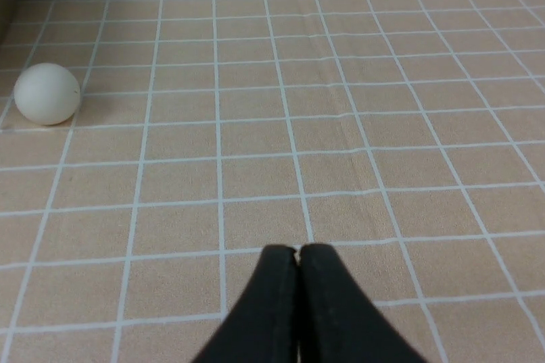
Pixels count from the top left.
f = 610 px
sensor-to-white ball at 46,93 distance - 39.2 cm.
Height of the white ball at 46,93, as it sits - 3.9 cm.
